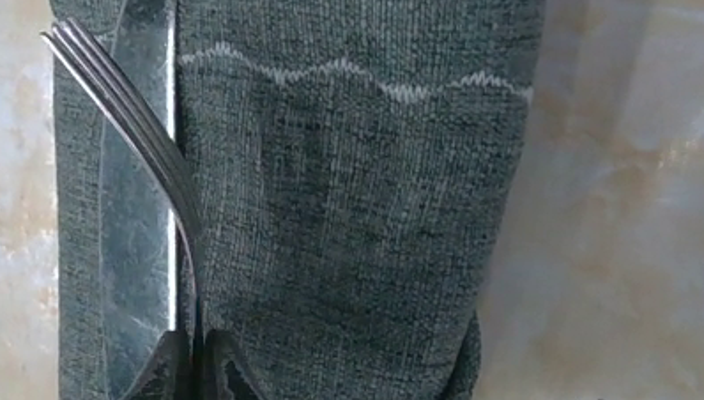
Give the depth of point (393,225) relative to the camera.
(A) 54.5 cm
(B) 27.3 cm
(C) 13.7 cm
(C)
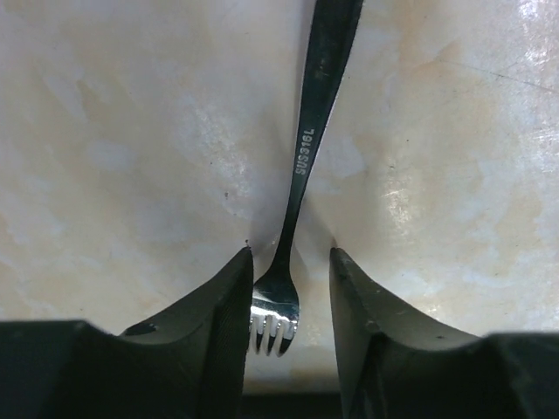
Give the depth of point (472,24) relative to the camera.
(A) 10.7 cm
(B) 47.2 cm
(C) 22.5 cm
(A)
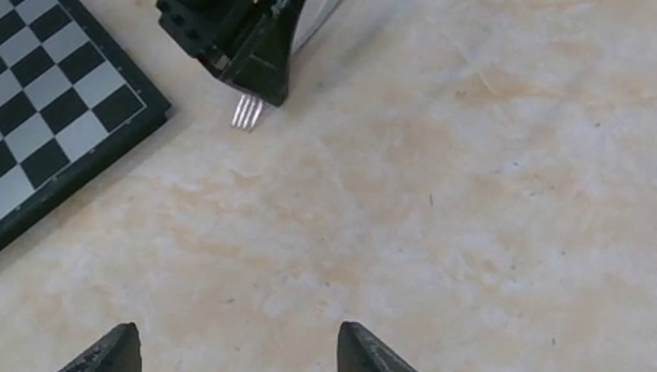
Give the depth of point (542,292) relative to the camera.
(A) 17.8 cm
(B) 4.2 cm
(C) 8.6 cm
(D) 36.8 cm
(D)
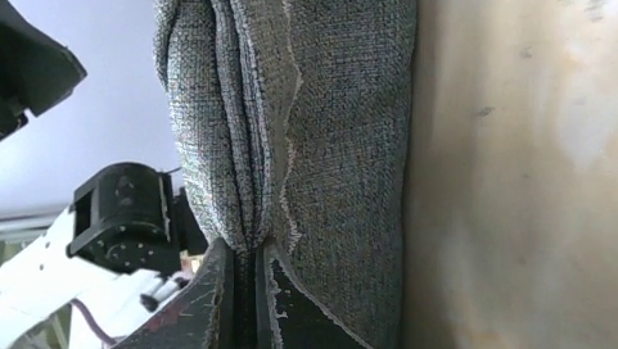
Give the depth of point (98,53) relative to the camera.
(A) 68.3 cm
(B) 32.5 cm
(A)
